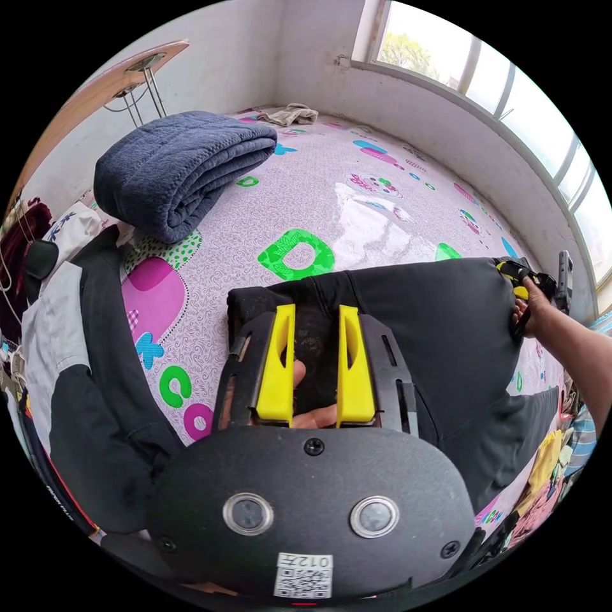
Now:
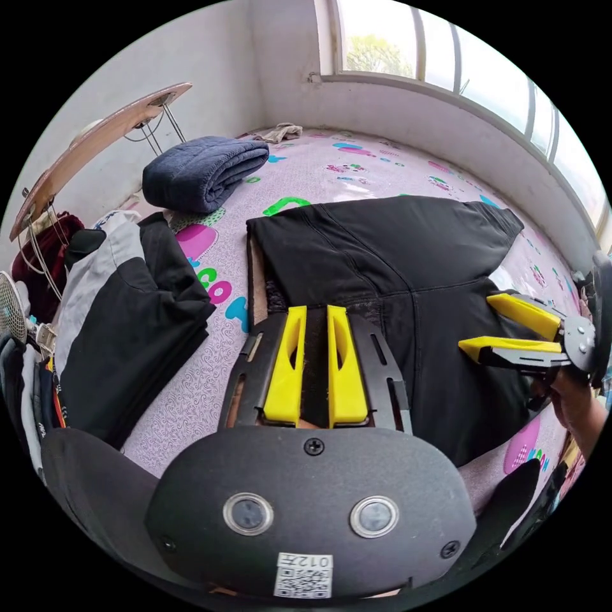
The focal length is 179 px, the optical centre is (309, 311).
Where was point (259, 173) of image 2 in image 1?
[258, 172]
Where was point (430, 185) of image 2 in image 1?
[463, 224]
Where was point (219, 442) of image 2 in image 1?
on the gripper
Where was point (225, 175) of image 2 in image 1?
[205, 180]
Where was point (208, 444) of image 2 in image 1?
on the gripper
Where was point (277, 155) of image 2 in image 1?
[285, 144]
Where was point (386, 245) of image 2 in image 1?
[432, 370]
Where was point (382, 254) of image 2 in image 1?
[425, 388]
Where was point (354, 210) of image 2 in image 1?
[399, 293]
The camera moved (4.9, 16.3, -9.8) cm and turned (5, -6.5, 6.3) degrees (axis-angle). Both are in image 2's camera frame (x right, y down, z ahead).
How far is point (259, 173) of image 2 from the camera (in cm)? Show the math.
Match in image 1: (258, 172)
Lens distortion: too large to triangulate
Depth ≈ 46.3 cm
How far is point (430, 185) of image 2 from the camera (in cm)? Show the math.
Match in image 1: (463, 224)
Lens distortion: too large to triangulate
Depth ≈ 44.5 cm
